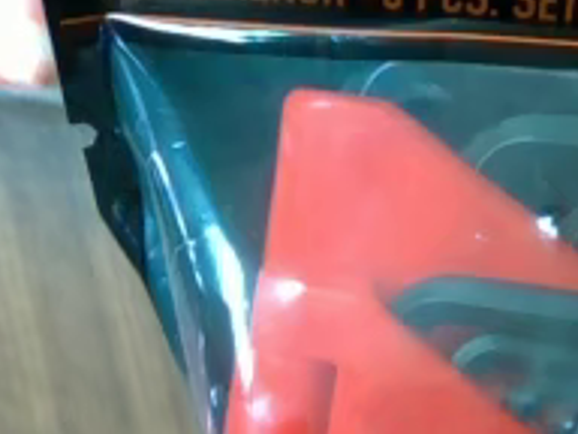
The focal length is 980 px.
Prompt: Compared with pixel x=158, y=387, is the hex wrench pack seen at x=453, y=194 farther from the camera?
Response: No

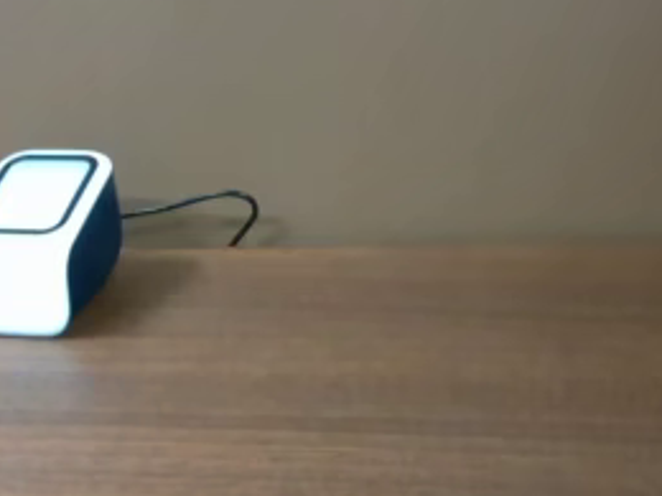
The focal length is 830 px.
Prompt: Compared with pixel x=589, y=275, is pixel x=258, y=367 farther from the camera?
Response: No

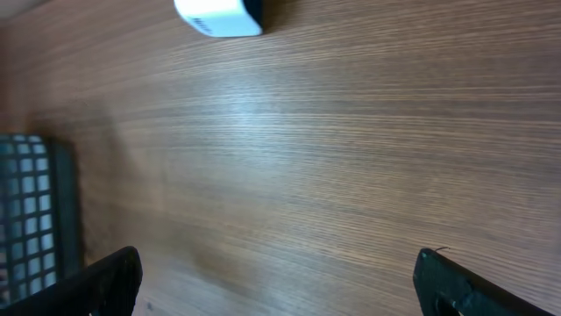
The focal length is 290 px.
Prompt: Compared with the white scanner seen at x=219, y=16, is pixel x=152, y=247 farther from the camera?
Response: Yes

